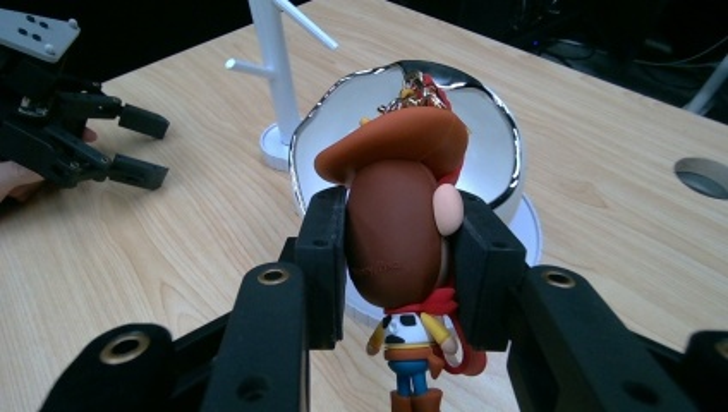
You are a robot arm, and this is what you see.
Is the gap between the camera and the small cowboy figurine at pixel [404, 232] smaller than 5 inches? yes
For the surface at [36, 328] and the surface at [301, 95], whose distance to the camera is larger? the surface at [301, 95]
Tell me whether the surface at [356, 172] is closer to the camera than the surface at [26, 241]. yes
The surface at [541, 100] vs the surface at [69, 210]: how much deeper into the scene is the first? about 3 inches
If I drew a straight line from the small cowboy figurine at pixel [404, 232] to the surface at [541, 100], how long would it be? about 14 inches
Give me the depth of the surface at [720, 165]. about 12 inches
If you measured straight from the surface at [356, 172] to the surface at [720, 165] with a ruler, what would you get? about 15 inches
